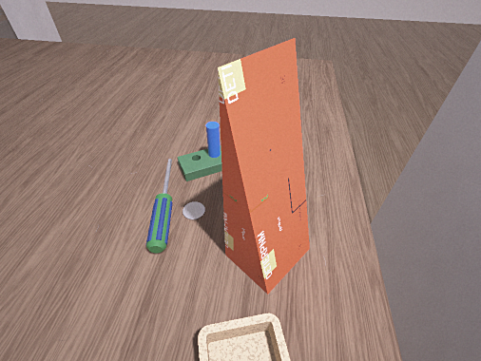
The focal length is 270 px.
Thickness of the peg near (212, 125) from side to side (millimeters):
16
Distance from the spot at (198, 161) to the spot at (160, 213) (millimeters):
93
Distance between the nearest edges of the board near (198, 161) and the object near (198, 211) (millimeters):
36
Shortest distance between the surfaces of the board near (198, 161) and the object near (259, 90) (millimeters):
90
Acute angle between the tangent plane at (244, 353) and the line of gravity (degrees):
90
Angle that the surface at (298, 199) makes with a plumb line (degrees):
16
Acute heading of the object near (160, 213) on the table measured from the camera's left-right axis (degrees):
85
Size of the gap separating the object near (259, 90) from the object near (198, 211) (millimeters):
52
